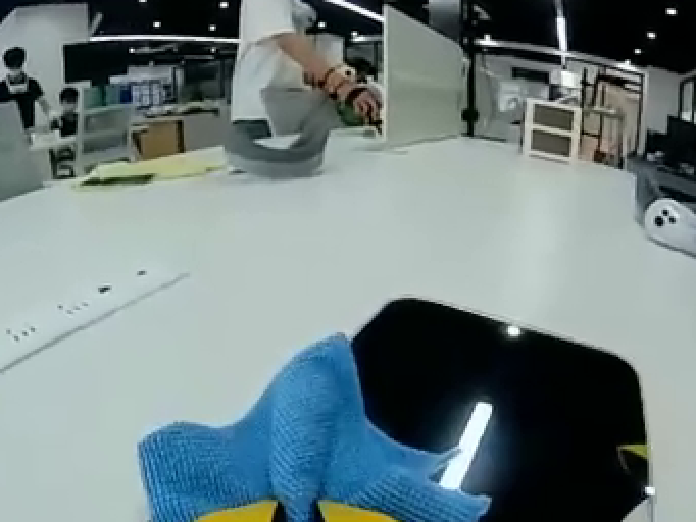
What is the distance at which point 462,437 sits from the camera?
0.157m

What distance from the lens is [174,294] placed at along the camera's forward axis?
27.1cm

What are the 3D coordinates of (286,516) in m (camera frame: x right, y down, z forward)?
(-0.015, 0.070, 0.103)

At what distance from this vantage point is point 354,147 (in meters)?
1.015

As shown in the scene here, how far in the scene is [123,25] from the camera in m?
5.165

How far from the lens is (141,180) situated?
2.174ft

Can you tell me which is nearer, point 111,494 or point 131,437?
point 111,494

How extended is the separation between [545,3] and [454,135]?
190.09 inches

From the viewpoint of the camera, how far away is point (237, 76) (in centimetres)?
141.6

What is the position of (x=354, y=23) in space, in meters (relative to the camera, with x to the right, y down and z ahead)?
(0.199, -3.464, 5.594)

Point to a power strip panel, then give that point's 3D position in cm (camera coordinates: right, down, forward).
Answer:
(1, 359), at (-19.8, 5.1, 18.3)

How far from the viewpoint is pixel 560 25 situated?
5.069 m

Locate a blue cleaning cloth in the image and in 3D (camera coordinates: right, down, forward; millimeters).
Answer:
(305, 467), at (-12, 62, 118)

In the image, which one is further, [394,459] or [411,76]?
[411,76]

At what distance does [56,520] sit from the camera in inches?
4.05

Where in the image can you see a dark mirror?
(529, 431)

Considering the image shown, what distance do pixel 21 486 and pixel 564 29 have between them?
699.2 cm

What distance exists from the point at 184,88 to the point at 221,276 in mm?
5997

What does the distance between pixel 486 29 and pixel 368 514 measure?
265.90 inches
